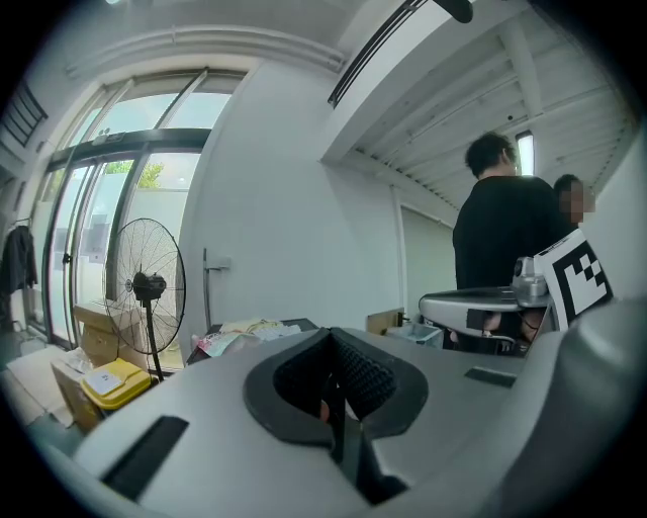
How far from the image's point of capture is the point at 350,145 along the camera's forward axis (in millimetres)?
1300

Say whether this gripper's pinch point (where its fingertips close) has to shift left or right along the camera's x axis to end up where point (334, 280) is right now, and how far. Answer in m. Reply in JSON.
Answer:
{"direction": "right", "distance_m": 0.069}

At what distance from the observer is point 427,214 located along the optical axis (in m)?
2.578

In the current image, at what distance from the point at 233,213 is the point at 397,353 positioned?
130.5 cm

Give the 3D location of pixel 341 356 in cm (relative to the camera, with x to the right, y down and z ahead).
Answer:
(1.0, 6.5, 8.9)

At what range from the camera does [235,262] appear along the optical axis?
104.5 centimetres

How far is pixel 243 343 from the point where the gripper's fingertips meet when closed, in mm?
527

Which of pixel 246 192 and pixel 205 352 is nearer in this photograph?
pixel 205 352

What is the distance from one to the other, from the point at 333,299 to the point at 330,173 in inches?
52.02

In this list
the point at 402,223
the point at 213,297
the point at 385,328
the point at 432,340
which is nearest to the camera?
the point at 213,297

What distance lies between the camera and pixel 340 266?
4.885ft

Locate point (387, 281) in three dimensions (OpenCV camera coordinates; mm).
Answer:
(768, 314, 1813)

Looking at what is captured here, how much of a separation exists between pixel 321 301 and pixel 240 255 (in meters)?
0.797

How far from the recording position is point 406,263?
212.4 centimetres

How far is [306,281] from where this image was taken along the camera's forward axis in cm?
130.7

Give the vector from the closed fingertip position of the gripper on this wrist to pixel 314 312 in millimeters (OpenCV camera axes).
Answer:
(-106, 441, 1201)

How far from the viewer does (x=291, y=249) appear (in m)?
1.269

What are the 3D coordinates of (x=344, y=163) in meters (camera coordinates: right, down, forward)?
(0.213, -1.092, 1.622)

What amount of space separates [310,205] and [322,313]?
1004 mm

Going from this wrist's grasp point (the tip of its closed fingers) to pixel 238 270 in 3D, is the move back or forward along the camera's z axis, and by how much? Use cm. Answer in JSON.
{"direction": "forward", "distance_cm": 94.0}

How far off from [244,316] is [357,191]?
1712mm

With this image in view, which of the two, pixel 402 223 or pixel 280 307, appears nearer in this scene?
pixel 280 307

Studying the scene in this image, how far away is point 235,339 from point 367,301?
1420 mm

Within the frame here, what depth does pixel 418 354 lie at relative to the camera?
65 mm

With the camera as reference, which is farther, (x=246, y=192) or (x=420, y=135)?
(x=420, y=135)

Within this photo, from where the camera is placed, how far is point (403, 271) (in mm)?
1961

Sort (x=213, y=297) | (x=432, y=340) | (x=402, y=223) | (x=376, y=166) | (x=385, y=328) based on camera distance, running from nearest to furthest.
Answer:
1. (x=213, y=297)
2. (x=432, y=340)
3. (x=385, y=328)
4. (x=376, y=166)
5. (x=402, y=223)
